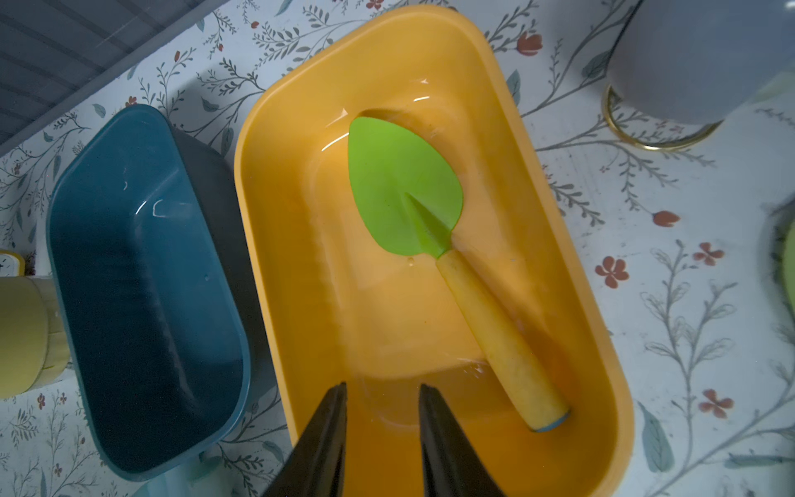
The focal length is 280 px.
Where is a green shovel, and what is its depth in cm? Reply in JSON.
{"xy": [404, 182], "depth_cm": 19.8}
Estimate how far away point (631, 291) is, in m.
0.166
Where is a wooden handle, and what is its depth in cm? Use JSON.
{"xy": [542, 408], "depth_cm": 13.9}
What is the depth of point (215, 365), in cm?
25.1
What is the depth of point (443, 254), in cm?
18.3
